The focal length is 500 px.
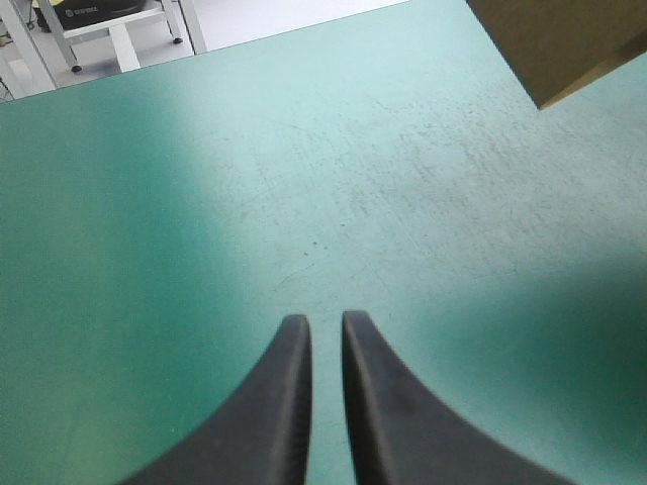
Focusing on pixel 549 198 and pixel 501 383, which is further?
pixel 549 198

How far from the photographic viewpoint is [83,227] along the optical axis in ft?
1.496

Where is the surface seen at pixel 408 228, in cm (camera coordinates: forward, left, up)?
(40.8, -7.3, -0.9)

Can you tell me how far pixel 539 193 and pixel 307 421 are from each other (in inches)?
14.65

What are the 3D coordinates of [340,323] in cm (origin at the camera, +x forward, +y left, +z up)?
(34.6, -1.4, -7.4)

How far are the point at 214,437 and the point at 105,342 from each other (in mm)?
326

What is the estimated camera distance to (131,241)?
0.434 m

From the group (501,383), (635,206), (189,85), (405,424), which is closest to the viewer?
(405,424)

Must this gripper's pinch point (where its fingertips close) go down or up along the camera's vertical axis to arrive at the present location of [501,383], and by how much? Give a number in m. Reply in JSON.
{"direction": "down", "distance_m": 0.068}

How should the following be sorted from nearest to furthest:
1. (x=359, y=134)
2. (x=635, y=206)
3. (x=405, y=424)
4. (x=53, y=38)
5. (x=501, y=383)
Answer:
(x=405, y=424) < (x=501, y=383) < (x=635, y=206) < (x=359, y=134) < (x=53, y=38)

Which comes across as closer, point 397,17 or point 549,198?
point 549,198

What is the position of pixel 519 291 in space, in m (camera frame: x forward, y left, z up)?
(0.350, -0.139, -0.052)

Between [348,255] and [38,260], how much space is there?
265 millimetres

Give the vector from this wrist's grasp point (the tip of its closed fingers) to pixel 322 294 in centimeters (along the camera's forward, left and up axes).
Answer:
(24.8, -0.1, -2.5)

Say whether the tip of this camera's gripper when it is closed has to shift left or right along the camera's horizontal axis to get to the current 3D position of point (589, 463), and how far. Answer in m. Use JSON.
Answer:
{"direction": "right", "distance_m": 0.140}

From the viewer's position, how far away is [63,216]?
1.543ft

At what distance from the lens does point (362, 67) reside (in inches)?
24.60

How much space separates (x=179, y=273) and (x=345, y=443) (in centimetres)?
19.0

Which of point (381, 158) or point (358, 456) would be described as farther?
point (381, 158)

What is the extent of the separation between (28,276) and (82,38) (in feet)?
9.943

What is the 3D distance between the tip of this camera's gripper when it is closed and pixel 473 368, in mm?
222

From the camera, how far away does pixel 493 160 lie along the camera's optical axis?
0.460m

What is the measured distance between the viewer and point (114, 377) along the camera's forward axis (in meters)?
0.337

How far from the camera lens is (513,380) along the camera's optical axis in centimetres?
30.3

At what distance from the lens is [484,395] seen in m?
0.298

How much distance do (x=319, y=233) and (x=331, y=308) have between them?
78 mm

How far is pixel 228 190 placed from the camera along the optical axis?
472 millimetres
